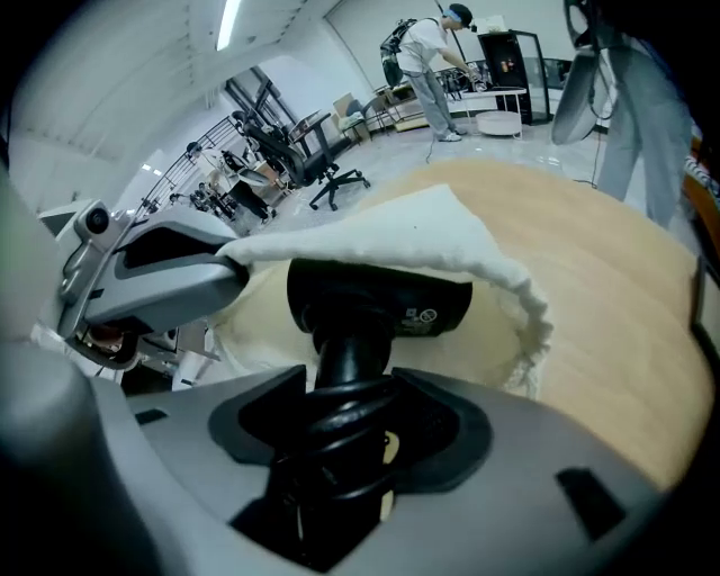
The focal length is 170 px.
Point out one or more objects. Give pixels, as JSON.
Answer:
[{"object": "hair dryer", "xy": [360, 297]}]

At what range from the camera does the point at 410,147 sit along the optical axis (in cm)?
158.3

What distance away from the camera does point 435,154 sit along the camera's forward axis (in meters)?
1.247

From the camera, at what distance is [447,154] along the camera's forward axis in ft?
3.824

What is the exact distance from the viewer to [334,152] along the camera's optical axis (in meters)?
1.161

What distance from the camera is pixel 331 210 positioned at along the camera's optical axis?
1518 mm

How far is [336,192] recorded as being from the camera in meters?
1.697

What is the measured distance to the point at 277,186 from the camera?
2760 mm

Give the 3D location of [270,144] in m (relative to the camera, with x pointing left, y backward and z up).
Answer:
(0.672, -1.066, 1.153)

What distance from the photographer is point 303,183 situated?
1.299 metres
